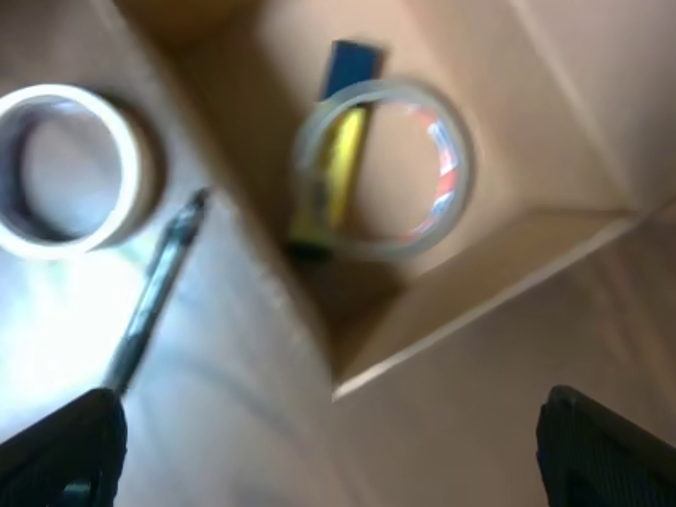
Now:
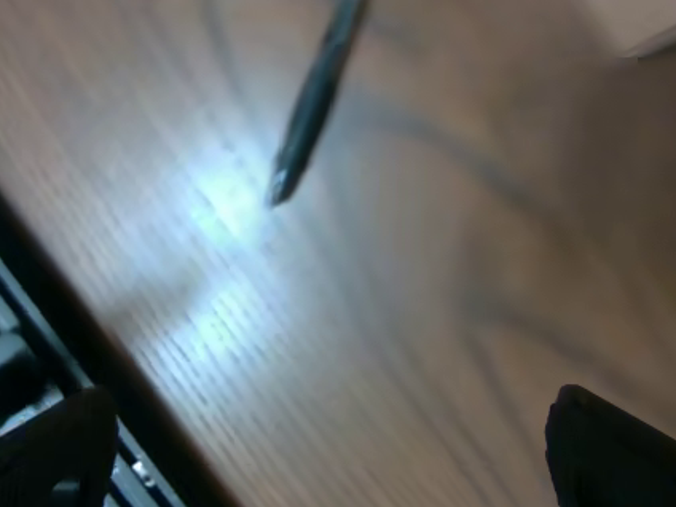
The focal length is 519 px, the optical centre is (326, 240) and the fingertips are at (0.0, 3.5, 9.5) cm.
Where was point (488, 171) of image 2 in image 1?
[255, 402]
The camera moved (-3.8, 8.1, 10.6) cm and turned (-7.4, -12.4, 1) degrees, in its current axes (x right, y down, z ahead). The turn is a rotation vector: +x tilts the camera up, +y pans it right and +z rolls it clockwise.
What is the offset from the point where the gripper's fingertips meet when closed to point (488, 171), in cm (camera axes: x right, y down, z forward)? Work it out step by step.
Same point in image 1: (255, 402)
Lens distortion: small
Corrected for the turn = (255, 402) rotated by (7.4, 12.4, -1) degrees = (371, 330)
Shift in y = 330 − 171 = 159 px
Pixels from centre = 330 − 240 = 90 px
Depth = (focal length × move down − pixels from centre × move ahead) ÷ shift = (519 × 8.1 − 90 × 10.6) ÷ 159 = (4203.9 − 954) ÷ 159 = 3249.9 ÷ 159 = 20.4 cm
Right of the camera = (x − centre x) × depth ÷ focal length = (488 − 326) × 20.4 ÷ 519 = 6.4 cm
Down from the camera = (y − centre y) × depth ÷ focal length = (171 − 240) × 20.4 ÷ 519 = -2.7 cm
From the fingertips = (right, down, depth) − fingertips = (6.4, -2.7, 20.4) − (0.0, 3.5, 9.5) = (6.4, -6.2, 10.9) cm
Between the fingers? no
